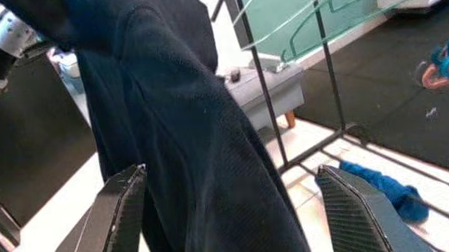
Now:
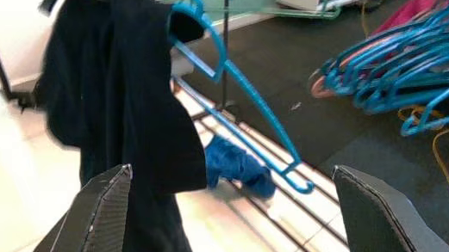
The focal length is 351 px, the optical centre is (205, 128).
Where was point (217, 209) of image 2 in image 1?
hidden
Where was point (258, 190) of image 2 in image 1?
[406, 214]
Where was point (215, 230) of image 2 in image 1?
out of view
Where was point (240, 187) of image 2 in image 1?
hidden
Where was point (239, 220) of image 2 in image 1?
out of view
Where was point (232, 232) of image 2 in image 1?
out of view
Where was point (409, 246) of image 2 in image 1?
on the gripper
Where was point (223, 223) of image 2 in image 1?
out of view
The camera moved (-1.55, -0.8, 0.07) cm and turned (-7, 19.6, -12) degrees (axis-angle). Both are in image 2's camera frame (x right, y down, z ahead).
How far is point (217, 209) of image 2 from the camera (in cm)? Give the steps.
Same point in image 1: hidden, so can't triangulate
Depth by eye ≈ 114.7 cm
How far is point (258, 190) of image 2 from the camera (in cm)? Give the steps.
Same point in image 1: (406, 214)
Lens distortion: small
Corrected for the turn = (406, 214) rotated by (7, -19.6, 12) degrees = (252, 185)
Disparity in x = 252 - 258 = -6 px, too small to triangulate
Depth by eye ≈ 113.4 cm
